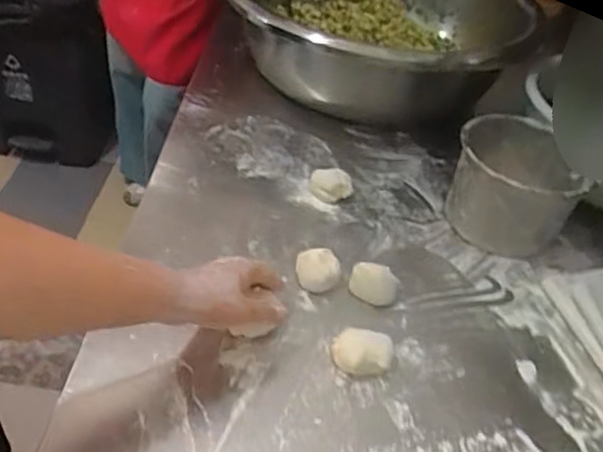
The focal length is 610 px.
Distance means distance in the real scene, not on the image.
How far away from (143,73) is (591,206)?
1.07 metres

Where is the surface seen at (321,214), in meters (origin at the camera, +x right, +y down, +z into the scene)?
(0.024, -0.014, 0.735)

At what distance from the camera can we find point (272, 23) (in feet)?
2.62

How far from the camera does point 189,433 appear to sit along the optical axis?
507mm

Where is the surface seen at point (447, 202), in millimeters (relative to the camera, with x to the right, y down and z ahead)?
(182, -29, 772)

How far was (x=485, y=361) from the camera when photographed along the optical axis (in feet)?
2.00

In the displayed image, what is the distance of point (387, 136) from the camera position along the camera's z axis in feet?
2.94

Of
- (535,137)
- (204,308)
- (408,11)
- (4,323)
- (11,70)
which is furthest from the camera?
(11,70)

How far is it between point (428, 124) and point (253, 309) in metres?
0.58

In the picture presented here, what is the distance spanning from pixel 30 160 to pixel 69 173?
14.8cm

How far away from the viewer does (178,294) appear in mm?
472

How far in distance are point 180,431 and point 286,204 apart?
33.0 cm

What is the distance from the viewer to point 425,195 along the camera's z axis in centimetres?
79.4

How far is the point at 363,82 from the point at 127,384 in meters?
0.53

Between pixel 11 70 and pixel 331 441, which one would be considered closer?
pixel 331 441

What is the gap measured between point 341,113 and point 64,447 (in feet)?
2.10

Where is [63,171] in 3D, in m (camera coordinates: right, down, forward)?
(-0.763, -0.176, 1.907)

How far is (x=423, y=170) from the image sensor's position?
0.85 m

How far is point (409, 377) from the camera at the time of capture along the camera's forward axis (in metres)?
0.58

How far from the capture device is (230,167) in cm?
80.4

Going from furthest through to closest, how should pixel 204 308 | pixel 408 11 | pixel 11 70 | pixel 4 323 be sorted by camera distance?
pixel 11 70 → pixel 408 11 → pixel 204 308 → pixel 4 323

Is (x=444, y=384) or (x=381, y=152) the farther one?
(x=381, y=152)

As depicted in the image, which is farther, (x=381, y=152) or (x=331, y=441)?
(x=381, y=152)
